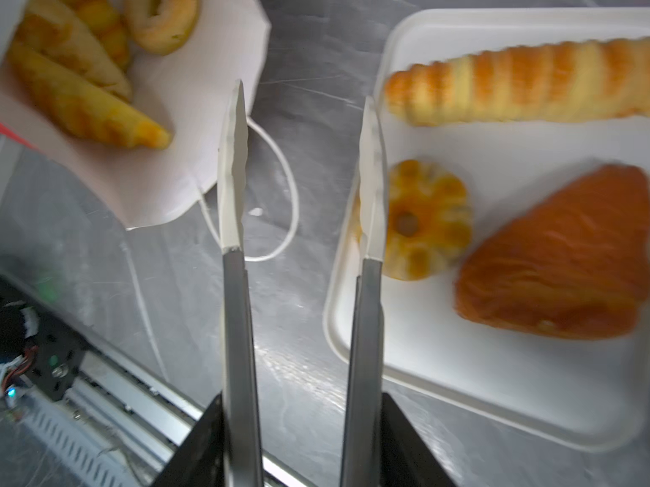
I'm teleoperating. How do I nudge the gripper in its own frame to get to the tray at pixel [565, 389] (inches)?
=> Measured from the fingertips in the gripper's frame, the tray at pixel [565, 389] lies 7.6 inches to the right, 3.7 inches down and 3.0 inches forward.
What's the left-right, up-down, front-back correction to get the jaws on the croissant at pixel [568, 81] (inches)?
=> Travel 7.6 inches to the right, 3.7 inches up and 6.6 inches forward.
